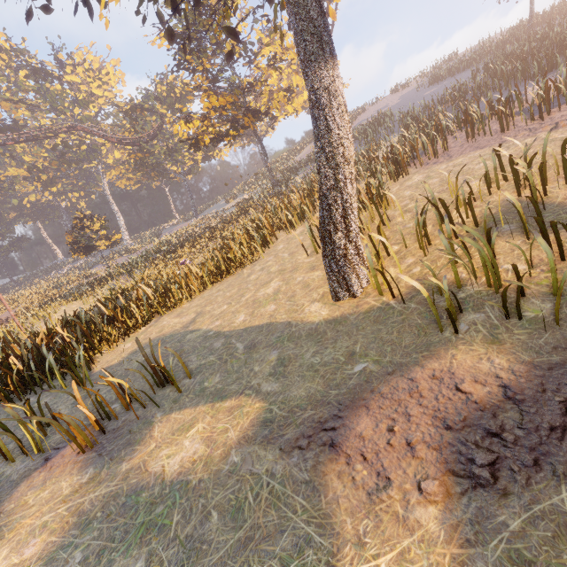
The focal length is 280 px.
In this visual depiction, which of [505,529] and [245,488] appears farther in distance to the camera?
[245,488]

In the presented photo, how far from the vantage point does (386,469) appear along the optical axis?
268cm

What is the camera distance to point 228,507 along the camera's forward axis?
2.93 meters

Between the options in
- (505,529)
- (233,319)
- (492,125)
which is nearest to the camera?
(505,529)

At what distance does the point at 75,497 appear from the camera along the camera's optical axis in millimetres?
3822

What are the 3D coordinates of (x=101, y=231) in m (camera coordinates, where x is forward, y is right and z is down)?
(33.88, -21.75, -6.19)

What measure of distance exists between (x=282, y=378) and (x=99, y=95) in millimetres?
65410

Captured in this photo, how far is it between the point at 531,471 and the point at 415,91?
48.4 metres

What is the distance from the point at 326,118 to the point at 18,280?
92.1 metres

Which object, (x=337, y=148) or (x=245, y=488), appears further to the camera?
(x=337, y=148)

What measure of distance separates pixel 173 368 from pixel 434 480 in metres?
5.47

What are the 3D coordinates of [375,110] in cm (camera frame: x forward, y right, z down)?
(4303, 1392, -2629)

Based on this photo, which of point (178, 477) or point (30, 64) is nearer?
point (178, 477)

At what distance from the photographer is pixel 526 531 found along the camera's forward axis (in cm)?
197

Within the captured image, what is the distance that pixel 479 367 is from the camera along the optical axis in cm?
321

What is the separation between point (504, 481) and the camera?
7.39ft

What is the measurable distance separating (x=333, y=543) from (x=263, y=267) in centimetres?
846

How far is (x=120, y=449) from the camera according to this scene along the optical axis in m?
4.44

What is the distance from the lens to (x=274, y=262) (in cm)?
1021

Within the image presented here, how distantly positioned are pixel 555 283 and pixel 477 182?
17.7 feet

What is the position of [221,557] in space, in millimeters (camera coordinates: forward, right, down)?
(2510, -545, 2427)

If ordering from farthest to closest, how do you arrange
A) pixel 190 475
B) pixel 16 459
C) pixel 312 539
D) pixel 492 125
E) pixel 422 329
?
pixel 492 125 → pixel 16 459 → pixel 422 329 → pixel 190 475 → pixel 312 539

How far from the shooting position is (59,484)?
13.6 feet
